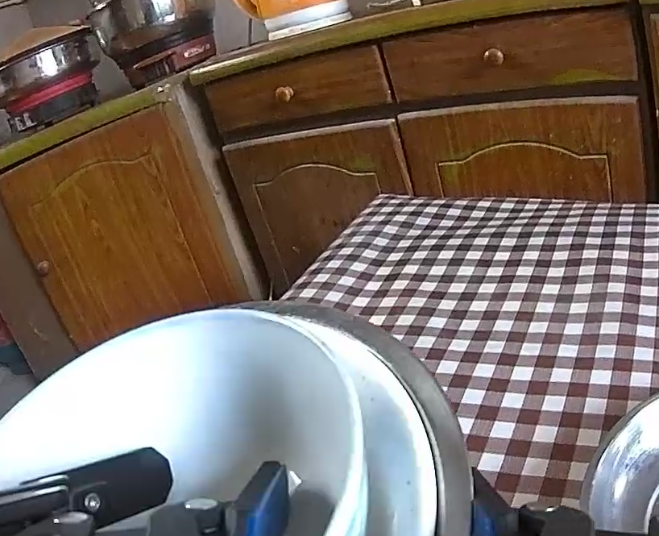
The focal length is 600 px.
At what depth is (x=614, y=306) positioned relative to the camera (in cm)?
47.3

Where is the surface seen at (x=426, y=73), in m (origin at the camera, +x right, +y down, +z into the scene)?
(0.139, -0.289, 0.846)

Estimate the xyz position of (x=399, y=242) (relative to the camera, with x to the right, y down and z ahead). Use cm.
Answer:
(8.1, -3.1, 70.2)

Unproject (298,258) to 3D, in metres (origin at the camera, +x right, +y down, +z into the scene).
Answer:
(-0.060, -0.019, 1.166)

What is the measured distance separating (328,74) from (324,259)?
378 mm

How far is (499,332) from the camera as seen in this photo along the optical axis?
0.493 metres

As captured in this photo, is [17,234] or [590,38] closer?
[590,38]

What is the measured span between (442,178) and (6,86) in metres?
1.035

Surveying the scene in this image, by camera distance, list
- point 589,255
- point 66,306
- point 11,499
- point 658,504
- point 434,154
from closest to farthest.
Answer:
point 11,499 < point 658,504 < point 589,255 < point 434,154 < point 66,306

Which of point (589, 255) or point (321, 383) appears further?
point (589, 255)

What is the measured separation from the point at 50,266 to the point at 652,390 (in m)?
1.092

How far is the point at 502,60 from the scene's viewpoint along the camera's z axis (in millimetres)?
764

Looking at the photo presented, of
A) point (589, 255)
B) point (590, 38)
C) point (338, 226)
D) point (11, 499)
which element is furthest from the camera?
point (338, 226)

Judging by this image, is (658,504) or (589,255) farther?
(589,255)

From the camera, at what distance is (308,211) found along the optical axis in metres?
1.089

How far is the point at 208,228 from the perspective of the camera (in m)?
1.173

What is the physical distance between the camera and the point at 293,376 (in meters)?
0.148

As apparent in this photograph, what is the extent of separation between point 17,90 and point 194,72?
52.3cm

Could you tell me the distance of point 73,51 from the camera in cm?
126.8

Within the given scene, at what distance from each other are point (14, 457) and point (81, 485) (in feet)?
0.127

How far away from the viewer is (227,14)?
4.433 feet

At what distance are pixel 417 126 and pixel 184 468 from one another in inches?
31.41

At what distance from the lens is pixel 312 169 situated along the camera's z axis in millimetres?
1038
